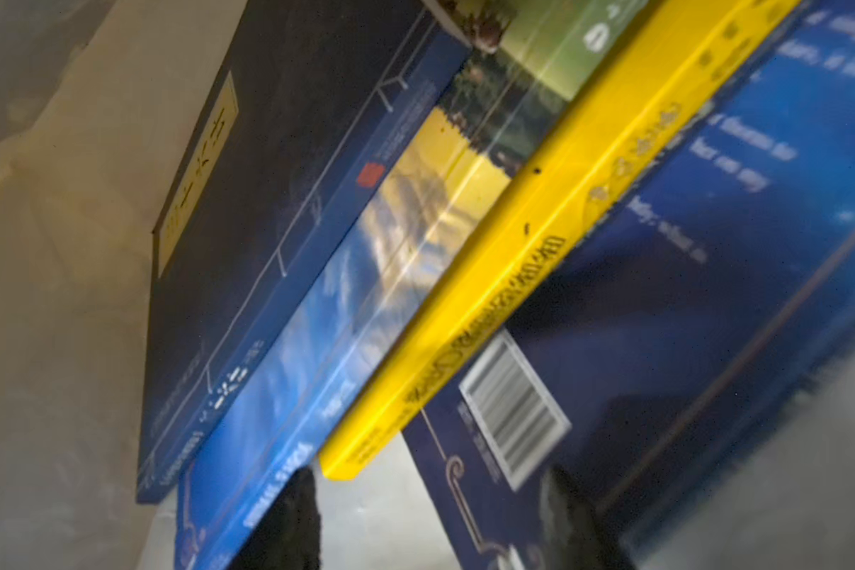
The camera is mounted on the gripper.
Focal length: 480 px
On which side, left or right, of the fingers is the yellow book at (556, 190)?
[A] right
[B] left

[A]

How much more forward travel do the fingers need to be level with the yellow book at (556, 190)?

0.7 inches

